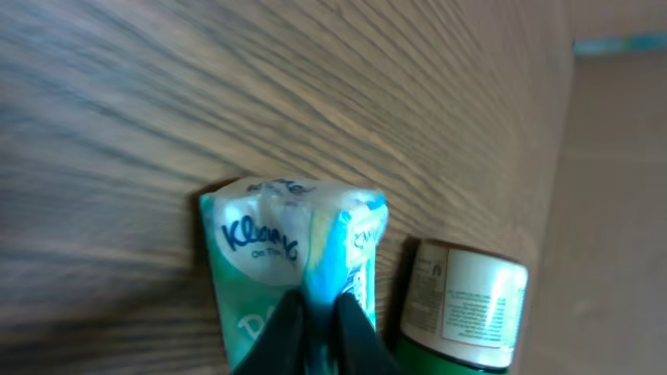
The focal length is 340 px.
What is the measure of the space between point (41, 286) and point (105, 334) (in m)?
0.022

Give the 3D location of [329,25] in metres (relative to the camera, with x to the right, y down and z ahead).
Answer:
(0.000, -0.069, 0.145)

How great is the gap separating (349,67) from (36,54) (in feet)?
0.374

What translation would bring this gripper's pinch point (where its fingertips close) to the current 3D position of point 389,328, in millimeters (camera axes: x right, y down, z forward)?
(38, 58, 124)

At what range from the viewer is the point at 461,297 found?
18.6 centimetres

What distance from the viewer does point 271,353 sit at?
61 millimetres

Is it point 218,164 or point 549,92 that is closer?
point 218,164

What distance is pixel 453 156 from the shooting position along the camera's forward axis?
0.264 metres

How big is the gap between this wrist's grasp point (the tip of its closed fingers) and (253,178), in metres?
0.051

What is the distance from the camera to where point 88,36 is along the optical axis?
8.2 cm

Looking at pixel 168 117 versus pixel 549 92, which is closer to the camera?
pixel 168 117

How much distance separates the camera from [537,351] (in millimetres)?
578

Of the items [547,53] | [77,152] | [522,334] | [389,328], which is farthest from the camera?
[522,334]

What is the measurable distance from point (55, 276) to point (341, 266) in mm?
71

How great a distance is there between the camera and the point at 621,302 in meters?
0.532

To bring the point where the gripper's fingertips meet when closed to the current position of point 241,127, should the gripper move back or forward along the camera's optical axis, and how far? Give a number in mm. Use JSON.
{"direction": "forward", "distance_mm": 23}

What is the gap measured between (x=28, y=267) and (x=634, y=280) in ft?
2.377

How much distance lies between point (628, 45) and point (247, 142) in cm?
78.0

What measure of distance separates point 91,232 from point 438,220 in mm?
222

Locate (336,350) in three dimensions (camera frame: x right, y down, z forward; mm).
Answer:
(1, 41, 83)

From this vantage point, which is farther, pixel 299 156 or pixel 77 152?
pixel 299 156

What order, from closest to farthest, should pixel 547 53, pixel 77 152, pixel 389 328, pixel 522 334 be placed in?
pixel 77 152 → pixel 389 328 → pixel 547 53 → pixel 522 334

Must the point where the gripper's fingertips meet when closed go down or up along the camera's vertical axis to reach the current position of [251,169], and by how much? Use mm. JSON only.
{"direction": "up", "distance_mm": 41}

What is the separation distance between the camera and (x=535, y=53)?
42.2 cm

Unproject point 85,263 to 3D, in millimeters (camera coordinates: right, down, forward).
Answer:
(-64, 20, 88)

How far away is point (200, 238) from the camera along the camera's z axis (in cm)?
11.2

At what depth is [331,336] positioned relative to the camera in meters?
0.084
